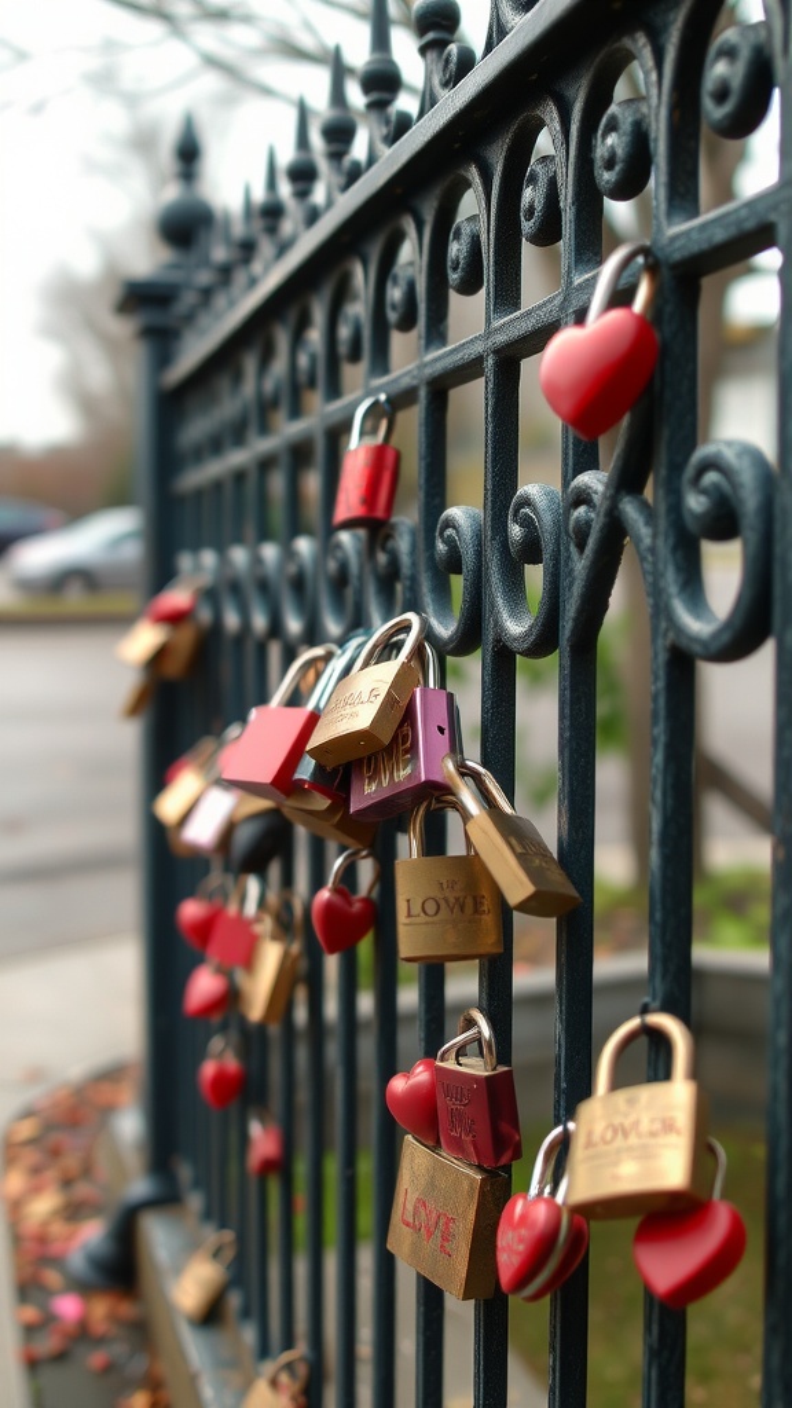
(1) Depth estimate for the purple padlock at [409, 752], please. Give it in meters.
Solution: 0.735 m
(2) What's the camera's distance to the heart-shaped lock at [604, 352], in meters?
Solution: 0.597 m
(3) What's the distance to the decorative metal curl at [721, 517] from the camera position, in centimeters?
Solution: 59.4 cm
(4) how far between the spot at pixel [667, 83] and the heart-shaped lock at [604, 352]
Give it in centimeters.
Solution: 9.4 cm
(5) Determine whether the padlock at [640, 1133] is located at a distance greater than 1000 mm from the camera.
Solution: Nope
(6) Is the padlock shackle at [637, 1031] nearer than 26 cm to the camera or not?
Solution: Nope
